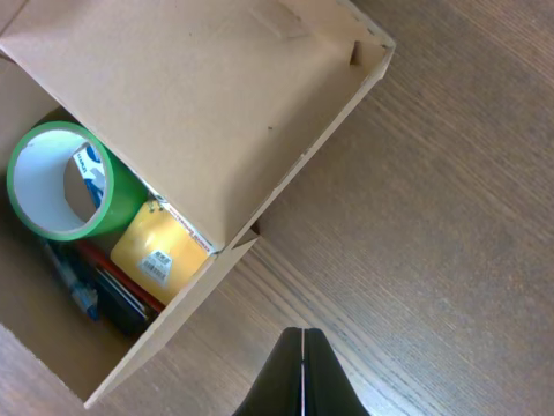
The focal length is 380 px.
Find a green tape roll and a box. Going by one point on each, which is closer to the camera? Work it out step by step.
Green tape roll: pixel (55, 139), depth ≈ 29.6 cm
Box: pixel (214, 86), depth ≈ 21.7 cm
Depths: 21.7 < 29.6
Answer: box
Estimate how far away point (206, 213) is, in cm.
21.7
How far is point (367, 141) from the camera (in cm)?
30.1
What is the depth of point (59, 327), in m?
0.264
